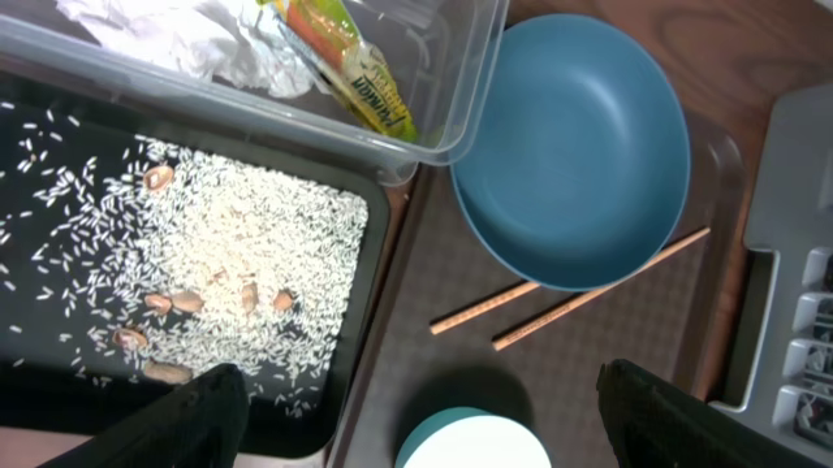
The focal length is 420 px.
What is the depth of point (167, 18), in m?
0.255
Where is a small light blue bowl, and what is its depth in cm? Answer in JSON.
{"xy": [570, 173], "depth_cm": 35.7}
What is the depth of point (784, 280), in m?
0.369
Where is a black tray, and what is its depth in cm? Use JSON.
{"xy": [50, 402], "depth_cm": 25.7}
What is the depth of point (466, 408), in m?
0.322
